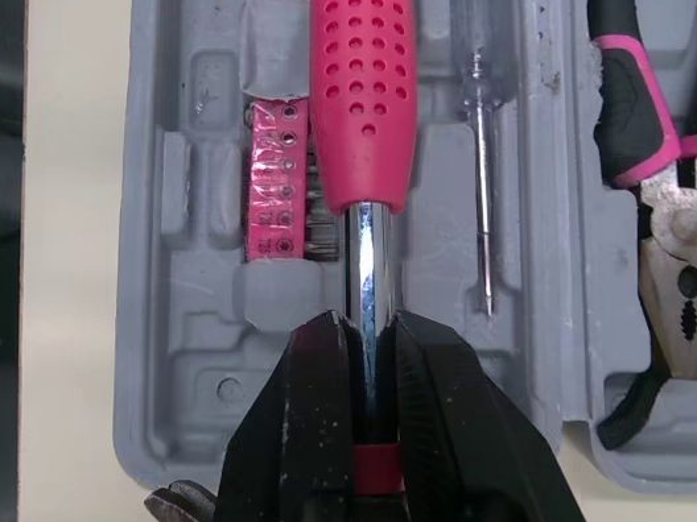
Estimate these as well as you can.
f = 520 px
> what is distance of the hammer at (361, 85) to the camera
105 mm
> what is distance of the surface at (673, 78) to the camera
163 mm
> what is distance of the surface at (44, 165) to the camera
159 mm
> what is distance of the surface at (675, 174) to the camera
153 mm
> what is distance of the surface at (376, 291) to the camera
97 mm
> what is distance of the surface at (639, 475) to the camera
140 mm
